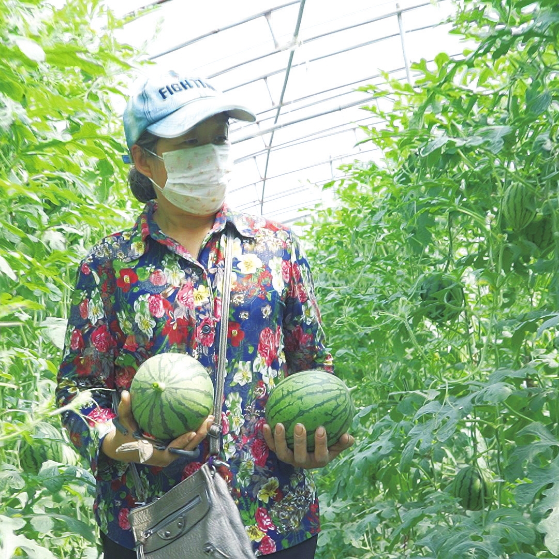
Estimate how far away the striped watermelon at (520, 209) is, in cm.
230.1
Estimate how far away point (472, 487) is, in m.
2.775
